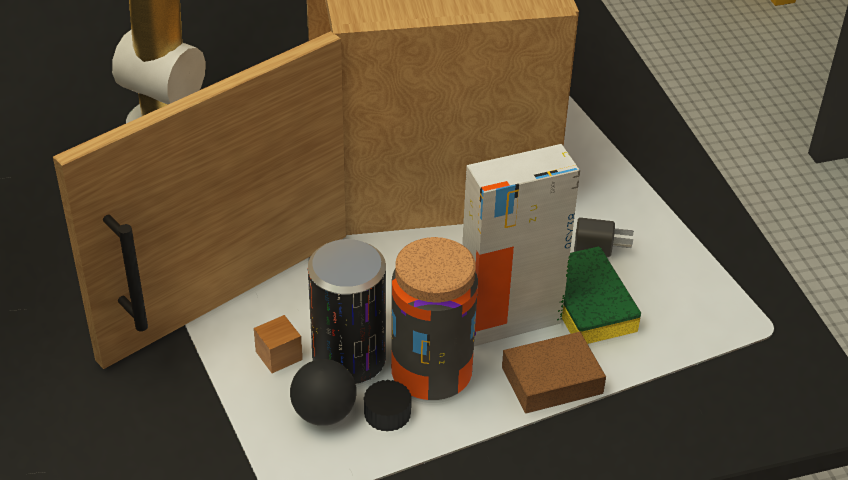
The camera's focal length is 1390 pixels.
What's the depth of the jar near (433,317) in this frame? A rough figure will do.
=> Roughly 1.1 m.
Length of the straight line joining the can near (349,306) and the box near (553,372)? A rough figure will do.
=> Roughly 0.2 m.
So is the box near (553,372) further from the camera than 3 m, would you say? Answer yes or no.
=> No.
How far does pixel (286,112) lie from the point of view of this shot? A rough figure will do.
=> Roughly 1.2 m.
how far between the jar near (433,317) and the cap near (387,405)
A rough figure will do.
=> Roughly 0.1 m.
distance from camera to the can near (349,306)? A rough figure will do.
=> Roughly 1.2 m.
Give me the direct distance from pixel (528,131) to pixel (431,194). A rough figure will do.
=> Roughly 0.1 m.
